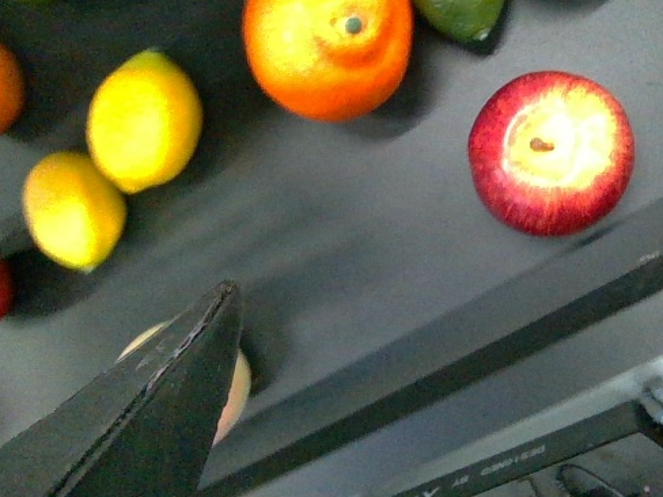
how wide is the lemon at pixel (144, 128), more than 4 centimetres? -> yep
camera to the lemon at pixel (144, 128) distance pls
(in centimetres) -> approximately 32.5 centimetres
